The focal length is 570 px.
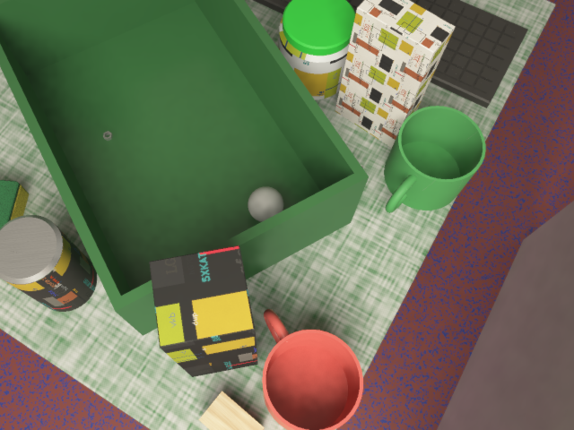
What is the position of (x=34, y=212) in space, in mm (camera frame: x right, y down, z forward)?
(-290, -3, 637)

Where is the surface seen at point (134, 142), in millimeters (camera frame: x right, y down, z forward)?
(-184, -87, 672)

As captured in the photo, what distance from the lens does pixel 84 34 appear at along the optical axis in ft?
2.290

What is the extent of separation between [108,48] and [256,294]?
37.7 centimetres

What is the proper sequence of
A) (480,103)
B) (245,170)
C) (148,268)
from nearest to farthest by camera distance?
(148,268), (245,170), (480,103)

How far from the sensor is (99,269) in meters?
0.493

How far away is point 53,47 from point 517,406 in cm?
80.3

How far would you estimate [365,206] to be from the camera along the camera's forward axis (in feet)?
2.151

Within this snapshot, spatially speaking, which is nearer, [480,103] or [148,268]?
[148,268]

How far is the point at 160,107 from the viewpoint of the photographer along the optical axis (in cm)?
69.2

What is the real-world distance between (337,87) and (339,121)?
0.135 feet

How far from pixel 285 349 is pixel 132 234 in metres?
0.214

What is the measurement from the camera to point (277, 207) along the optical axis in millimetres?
613

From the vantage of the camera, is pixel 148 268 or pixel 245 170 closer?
pixel 148 268

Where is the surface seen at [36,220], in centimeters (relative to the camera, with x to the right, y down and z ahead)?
(-22.8, 0.5, 50.5)

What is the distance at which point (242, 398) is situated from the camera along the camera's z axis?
572mm

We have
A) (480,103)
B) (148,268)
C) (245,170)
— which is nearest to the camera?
(148,268)

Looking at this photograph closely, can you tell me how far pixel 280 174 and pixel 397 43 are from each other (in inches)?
7.99

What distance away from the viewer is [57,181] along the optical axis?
1.715 feet

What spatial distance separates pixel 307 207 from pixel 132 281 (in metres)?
0.221

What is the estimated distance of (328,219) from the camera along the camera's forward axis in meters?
0.589

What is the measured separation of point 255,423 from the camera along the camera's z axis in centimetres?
53.4
